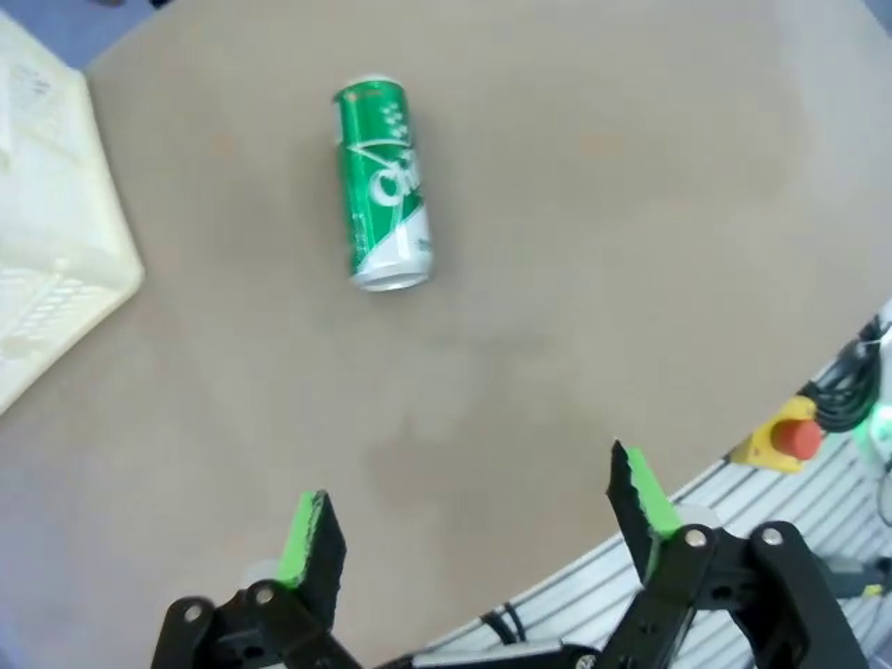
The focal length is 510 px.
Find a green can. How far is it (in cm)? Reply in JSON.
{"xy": [382, 186], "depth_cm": 28.8}
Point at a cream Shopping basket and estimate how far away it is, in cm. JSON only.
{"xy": [56, 266], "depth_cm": 24.0}
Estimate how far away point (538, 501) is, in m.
0.329
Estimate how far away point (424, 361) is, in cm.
33.6
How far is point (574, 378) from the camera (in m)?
0.334
